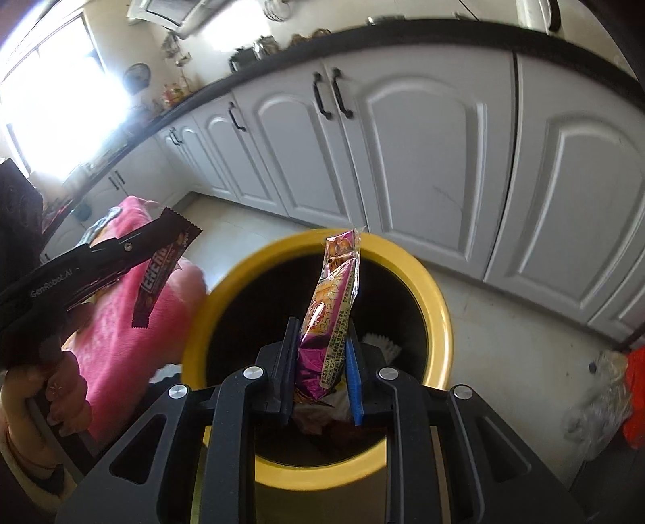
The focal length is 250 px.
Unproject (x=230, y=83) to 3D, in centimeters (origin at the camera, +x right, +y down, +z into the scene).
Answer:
(-28.1, -56.9, 58.3)

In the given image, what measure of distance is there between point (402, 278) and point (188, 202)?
196.8 centimetres

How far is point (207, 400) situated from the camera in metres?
0.07

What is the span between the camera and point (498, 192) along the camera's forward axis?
1.289ft

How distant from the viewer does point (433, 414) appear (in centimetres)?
6.2

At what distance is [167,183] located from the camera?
1.57 m

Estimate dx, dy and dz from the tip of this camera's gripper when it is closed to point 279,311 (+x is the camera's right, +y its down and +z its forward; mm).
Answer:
(-59, 30, 214)

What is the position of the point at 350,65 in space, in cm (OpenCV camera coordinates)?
(6.1, -40.7, 38.0)

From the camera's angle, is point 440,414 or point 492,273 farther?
point 492,273

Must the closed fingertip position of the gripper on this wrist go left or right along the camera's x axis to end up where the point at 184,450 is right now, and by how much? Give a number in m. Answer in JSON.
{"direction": "left", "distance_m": 0.038}

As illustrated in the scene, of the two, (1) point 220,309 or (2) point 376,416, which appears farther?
(1) point 220,309

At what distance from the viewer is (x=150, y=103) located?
1469mm

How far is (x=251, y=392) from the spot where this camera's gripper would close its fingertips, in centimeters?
6.4

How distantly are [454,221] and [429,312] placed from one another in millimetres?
436

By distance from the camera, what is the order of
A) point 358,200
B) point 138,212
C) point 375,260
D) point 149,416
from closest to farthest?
1. point 149,416
2. point 375,260
3. point 138,212
4. point 358,200

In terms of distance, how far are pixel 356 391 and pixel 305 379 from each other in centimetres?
2.8

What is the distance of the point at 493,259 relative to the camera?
51.6 cm

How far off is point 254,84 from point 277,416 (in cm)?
77.6

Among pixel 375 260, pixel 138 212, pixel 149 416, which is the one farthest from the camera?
pixel 138 212

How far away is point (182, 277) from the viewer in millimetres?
251

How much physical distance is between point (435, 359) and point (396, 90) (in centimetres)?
46.5

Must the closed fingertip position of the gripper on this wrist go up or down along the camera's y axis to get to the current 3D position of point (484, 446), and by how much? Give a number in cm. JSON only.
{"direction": "down", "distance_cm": 1.6}

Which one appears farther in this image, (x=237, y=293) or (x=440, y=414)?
(x=237, y=293)

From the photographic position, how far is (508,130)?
28.8 centimetres

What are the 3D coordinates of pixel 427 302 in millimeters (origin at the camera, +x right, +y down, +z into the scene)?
(94, 33, 202)

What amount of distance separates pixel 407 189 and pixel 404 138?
0.14m

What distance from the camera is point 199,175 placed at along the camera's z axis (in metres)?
1.36
